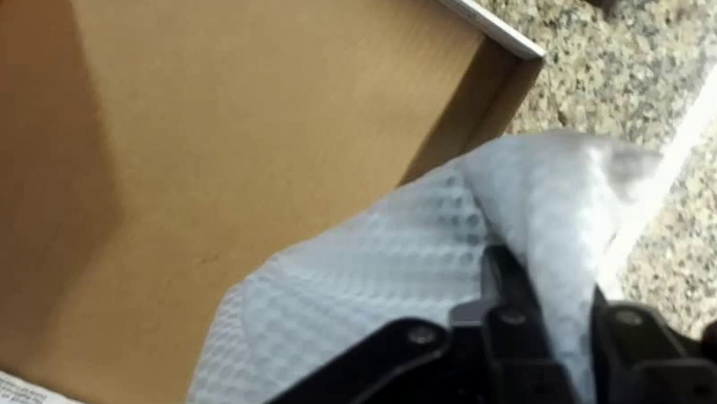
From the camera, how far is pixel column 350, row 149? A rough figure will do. 48 cm
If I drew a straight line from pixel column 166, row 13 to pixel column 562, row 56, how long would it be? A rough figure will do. 28 cm
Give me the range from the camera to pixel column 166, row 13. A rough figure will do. 46 cm
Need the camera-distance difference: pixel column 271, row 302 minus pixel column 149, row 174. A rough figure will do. -29 cm
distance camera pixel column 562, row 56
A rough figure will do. 48 cm
